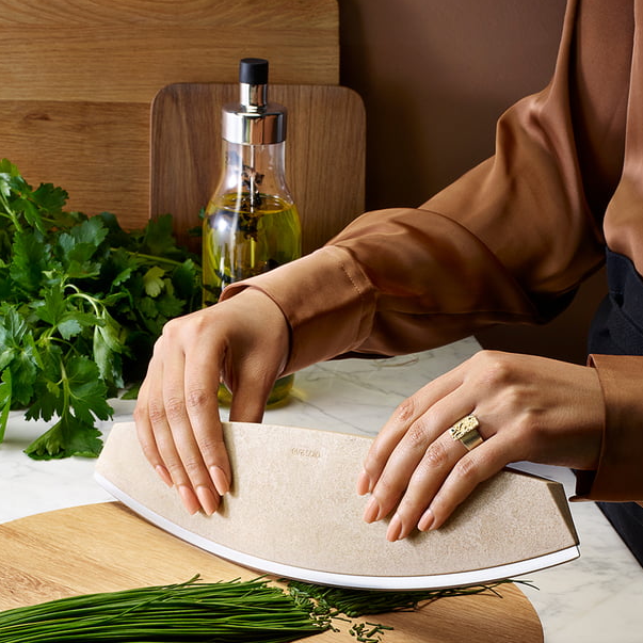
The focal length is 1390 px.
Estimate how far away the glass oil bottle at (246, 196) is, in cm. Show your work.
Endpoints: (250, 57), (250, 278)
Physical size ≈ 25.2 cm
Size in the image = 278 − 57 = 221 px
Distance from the camera = focal length × physical size ÷ size in the image = 1390 × 25.2 ÷ 221 = 158.5 cm
